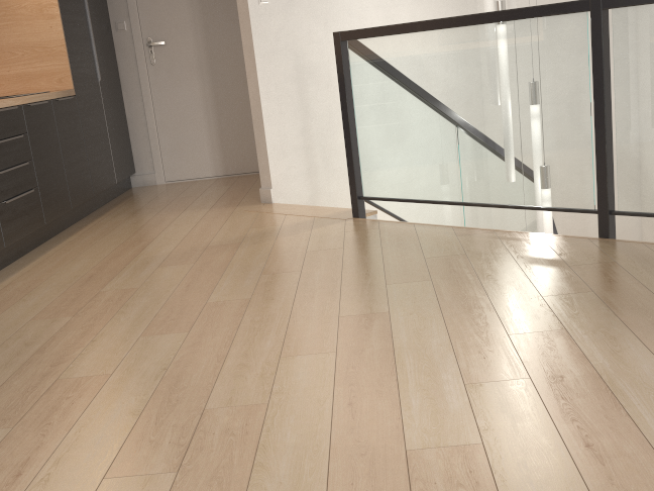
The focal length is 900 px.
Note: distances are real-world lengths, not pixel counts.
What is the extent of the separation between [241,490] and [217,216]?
3681 millimetres

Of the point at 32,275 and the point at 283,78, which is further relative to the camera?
the point at 283,78

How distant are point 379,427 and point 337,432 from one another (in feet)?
0.35

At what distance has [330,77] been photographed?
6052 mm

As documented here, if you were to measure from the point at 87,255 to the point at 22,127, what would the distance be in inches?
34.1

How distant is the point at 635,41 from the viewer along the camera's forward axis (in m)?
3.60

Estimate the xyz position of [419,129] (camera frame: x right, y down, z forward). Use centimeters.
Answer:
(47, -58, 453)

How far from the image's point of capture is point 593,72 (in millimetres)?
3734

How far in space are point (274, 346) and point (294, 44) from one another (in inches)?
130

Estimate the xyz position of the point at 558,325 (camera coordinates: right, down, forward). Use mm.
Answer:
(732, 254, 2809)

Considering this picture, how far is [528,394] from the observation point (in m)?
2.31

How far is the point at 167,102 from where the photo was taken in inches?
287

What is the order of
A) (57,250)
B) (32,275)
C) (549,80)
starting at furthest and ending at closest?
(57,250) → (32,275) → (549,80)

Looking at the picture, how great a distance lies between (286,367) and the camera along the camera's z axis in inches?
107

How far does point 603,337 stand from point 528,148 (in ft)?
5.25

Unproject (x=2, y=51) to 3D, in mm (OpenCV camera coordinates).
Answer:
(-2147, -1283, 6021)

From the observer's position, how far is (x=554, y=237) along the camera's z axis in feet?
13.1

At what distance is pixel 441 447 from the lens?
207 cm

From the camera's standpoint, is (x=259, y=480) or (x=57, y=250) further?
(x=57, y=250)

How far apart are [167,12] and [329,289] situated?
14.1 ft

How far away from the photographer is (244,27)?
221 inches

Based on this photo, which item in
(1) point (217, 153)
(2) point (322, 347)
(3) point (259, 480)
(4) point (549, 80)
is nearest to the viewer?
(3) point (259, 480)

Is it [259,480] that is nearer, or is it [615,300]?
[259,480]
